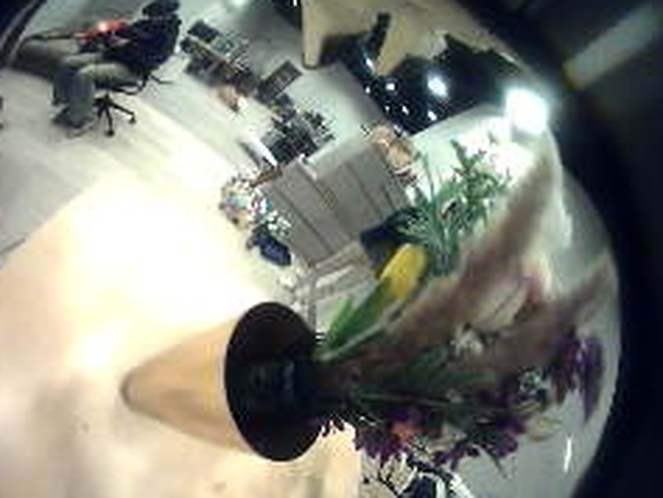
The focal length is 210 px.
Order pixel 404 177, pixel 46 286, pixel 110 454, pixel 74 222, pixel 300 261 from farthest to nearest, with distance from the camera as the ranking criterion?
pixel 300 261 → pixel 404 177 → pixel 74 222 → pixel 46 286 → pixel 110 454

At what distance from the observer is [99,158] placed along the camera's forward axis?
0.831 meters

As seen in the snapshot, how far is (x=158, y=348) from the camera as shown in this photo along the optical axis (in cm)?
20.0

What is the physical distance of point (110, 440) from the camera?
7.3 cm

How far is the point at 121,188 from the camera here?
0.890 feet

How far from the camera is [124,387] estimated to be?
0.127m

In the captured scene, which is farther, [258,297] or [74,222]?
[258,297]

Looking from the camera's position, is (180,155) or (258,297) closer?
(258,297)

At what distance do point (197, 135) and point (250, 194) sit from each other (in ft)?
3.915

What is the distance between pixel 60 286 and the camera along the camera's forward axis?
0.361 feet

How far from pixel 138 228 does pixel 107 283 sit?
5.18 inches

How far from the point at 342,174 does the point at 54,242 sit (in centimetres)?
214.9

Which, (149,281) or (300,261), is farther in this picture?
(300,261)

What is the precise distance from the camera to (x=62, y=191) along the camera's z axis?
1.704 ft

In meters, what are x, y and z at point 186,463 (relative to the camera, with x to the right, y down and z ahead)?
(-0.170, 0.293, 0.137)

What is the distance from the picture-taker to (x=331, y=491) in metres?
0.375

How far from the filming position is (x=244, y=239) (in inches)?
73.05

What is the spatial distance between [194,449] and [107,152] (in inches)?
72.61

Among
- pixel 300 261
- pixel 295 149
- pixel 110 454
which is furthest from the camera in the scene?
pixel 295 149

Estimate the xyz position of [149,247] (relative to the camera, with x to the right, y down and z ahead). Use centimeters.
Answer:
(-30.0, -2.3, 27.3)

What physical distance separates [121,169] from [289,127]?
336.4 cm

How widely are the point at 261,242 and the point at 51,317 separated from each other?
192.4cm

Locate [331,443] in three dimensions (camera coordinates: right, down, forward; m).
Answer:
(0.060, 0.554, 0.473)
